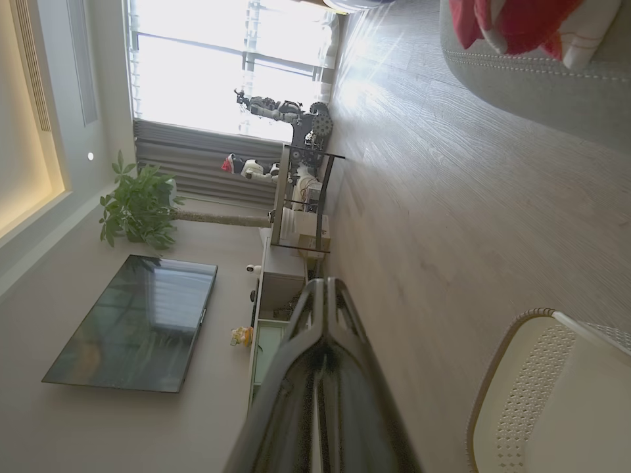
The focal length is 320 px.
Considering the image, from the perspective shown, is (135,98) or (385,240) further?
(135,98)

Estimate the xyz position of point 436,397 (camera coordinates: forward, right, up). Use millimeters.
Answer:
(871, 326, -436)

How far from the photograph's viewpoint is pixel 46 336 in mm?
2159

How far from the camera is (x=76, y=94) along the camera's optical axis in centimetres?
319.3

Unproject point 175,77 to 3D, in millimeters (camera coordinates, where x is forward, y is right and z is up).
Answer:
(3605, -1538, 1743)

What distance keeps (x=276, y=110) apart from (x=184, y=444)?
2846 millimetres

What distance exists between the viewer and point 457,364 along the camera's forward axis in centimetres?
79.6

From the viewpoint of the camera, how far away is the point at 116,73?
342.9 cm

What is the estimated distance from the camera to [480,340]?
0.719m

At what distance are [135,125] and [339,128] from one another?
2.452 meters

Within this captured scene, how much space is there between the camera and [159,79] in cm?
360.8

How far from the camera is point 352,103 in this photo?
7.674ft

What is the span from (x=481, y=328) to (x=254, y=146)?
346.1 centimetres

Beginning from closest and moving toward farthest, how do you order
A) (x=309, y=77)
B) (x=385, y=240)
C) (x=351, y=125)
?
(x=385, y=240) < (x=351, y=125) < (x=309, y=77)

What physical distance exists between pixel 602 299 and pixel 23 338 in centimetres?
291.6

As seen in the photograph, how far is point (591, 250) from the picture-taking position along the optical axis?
19.16 inches

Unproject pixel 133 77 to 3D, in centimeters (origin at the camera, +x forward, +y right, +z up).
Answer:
(358.8, -198.5, 173.7)

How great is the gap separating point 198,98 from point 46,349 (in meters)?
2.833

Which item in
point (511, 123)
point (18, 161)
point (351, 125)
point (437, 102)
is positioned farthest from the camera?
point (18, 161)

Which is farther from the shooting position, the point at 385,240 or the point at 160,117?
the point at 160,117

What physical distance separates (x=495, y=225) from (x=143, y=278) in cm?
264.5

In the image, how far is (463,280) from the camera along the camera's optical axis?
2.662 feet

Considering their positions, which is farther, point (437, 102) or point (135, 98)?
point (135, 98)
